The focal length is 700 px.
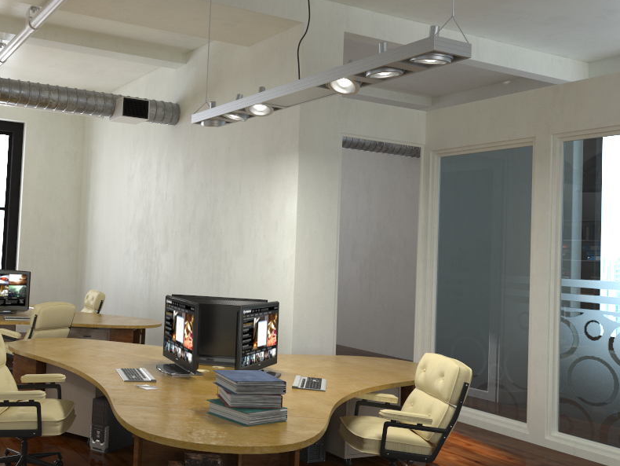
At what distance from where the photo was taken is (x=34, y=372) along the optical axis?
5.73 m

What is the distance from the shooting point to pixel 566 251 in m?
7.25

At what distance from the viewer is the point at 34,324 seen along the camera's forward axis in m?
7.14

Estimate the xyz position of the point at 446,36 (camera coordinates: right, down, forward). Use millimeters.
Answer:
(1564, -2327, 8774)

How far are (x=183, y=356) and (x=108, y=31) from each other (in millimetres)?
5116

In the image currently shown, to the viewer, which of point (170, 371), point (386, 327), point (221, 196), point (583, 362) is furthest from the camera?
point (386, 327)

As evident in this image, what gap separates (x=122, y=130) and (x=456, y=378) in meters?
8.10

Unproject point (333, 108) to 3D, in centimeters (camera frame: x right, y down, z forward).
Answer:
(24, -134, 774)

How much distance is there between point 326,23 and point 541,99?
224 cm

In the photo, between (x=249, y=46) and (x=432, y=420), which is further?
(x=249, y=46)

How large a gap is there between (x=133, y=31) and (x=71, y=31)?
2.66 ft

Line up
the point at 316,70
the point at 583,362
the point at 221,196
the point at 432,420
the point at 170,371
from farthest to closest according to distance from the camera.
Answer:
the point at 221,196
the point at 316,70
the point at 583,362
the point at 170,371
the point at 432,420

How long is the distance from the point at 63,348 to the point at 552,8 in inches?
245

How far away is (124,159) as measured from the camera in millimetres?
11251

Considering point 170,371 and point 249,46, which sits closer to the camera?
point 170,371

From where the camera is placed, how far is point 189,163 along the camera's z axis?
9.39 meters

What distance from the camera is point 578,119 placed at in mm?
7125

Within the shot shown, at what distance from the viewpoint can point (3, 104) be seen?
11013mm

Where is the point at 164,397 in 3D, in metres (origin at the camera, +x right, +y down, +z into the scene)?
(-0.90, 1.04, 4.32)

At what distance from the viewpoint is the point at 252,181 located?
26.7 feet

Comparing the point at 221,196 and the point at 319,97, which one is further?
the point at 221,196

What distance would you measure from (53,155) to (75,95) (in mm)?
4240

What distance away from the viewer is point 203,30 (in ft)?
25.2
